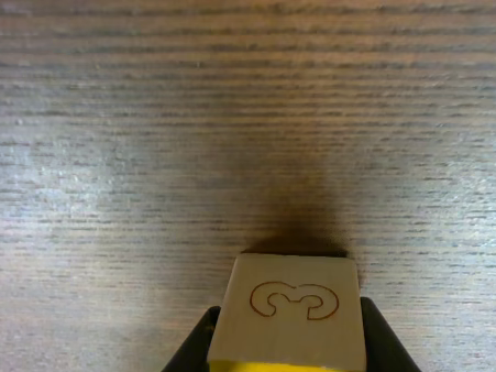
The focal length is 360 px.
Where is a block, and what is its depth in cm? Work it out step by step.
Location: (287, 345)
Edge pixels: (217, 325), (362, 325)
Apparent size = 362 − 217 = 145 px
Actual size ≈ 3.0 cm
Depth = focal length × actual size ÷ apparent size = 360 × 3.0 ÷ 145 = 7.4 cm
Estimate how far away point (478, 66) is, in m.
0.06
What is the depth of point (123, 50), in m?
0.06
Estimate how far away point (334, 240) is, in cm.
8.6
